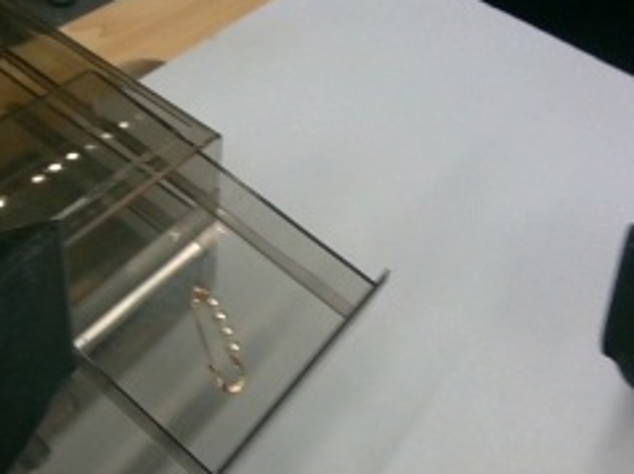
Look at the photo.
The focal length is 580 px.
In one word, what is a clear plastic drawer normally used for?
Storage
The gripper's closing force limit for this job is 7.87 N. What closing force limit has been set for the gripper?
The gripper's closing force limit is 7.87 N.
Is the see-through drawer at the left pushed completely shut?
No, it's open.
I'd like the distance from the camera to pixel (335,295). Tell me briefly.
27.3 centimetres.
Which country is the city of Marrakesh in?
Marrakesh is in Morocco.
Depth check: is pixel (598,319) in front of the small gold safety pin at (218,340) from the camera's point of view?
no
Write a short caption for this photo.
A gold safety pin with small beads lies in an open, see-through drawer on a pale surface.
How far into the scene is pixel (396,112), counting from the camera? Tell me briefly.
About 38.2 centimetres from the camera.
